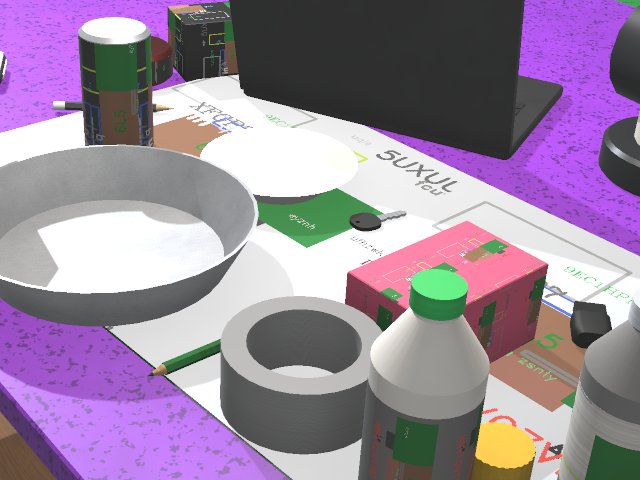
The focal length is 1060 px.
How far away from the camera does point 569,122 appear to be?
1.16 meters

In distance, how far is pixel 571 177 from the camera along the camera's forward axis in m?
1.04

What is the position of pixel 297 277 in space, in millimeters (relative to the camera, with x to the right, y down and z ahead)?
(-18, 30, 850)

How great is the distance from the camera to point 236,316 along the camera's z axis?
2.343 feet

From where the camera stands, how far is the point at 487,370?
22.52 inches

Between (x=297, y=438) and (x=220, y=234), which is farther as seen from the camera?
(x=220, y=234)

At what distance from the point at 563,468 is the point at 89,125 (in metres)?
0.57

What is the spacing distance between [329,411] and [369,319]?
0.284 feet

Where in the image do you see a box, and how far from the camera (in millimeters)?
[202,40], 1179 millimeters

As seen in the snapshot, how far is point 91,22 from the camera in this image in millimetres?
984

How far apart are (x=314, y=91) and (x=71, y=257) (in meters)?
0.37

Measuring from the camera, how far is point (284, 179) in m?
0.99

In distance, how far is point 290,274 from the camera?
0.85 m

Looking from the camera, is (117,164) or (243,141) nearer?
(117,164)

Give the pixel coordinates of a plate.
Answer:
(283,162)

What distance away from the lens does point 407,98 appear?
1063 millimetres

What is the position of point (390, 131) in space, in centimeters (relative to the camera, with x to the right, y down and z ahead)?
(7.3, -11.3, 110.2)

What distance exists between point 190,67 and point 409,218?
0.38 meters

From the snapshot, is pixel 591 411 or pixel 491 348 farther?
pixel 491 348
